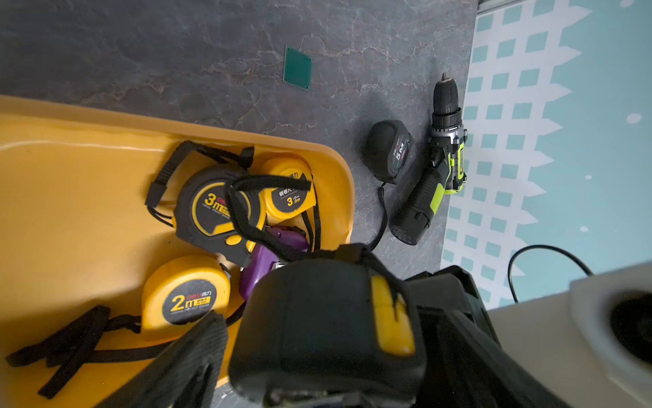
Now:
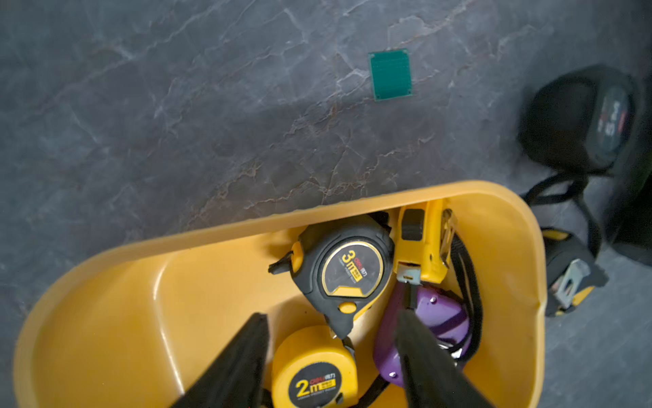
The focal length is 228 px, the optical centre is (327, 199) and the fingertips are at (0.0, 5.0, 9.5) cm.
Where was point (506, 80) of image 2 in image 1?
[361, 110]
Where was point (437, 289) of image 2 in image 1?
[284, 227]
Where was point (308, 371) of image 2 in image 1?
[186, 287]
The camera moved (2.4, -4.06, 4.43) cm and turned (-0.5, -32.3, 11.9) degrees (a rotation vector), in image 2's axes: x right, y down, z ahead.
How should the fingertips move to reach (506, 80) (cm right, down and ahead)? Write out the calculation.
Match in image 1: (361, 110)
Lens distortion: small, but non-square pixels can throw off triangulation
Depth by eye: about 18.0 cm
Right of the camera: about 14.2 cm
Down from the camera: about -8.8 cm
From the fingertips = (right, down, depth) - fingertips = (14.2, -8.8, 18.0) - (0.0, 5.0, 9.5) = (14.2, -13.8, 8.5) cm
Between the fingers? no
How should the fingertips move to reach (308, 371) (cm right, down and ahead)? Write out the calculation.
Match in image 1: (186, 287)
Lens distortion: small
Without the rotation = (186, 287) rotated by (0.5, 32.3, -11.9) degrees = (346, 284)
Parallax in y = 284 - 371 = -87 px
Pixels from centre = 284 - 199 = 85 px
Depth = (focal length * move down - pixels from centre * move ahead) / parallax = (228 * (-4.06) - 85 * 4.43) / (-87) = (-925.68 - 376.55) / (-87) = -1302.23 / (-87) = 15.0 cm
Right of the camera: about -1.3 cm
Down from the camera: about 10.6 cm
From the fingertips = (right, down, depth) - fingertips = (-1.3, 10.6, 15.0) - (0.0, 5.0, 9.5) = (-1.3, 5.6, 5.5) cm
Between the fingers? no
